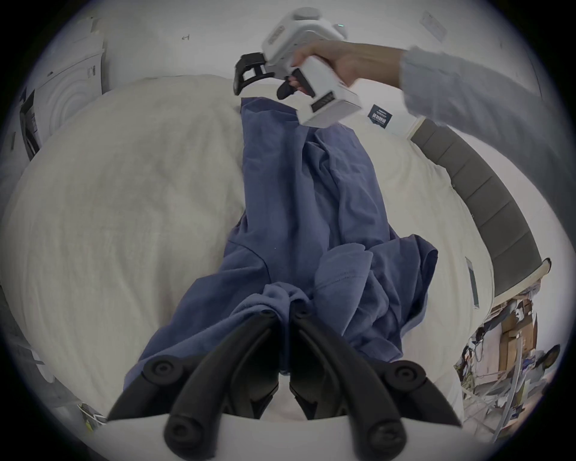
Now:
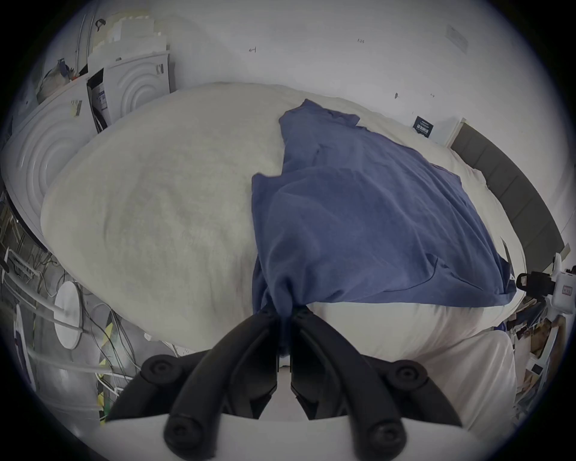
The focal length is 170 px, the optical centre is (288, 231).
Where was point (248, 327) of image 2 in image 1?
on the gripper
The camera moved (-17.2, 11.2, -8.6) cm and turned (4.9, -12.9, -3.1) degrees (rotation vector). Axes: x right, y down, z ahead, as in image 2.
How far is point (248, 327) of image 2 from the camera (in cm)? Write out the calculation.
In image 1: it moves with the camera, so can't triangulate
Depth by eye ≈ 7.5 cm
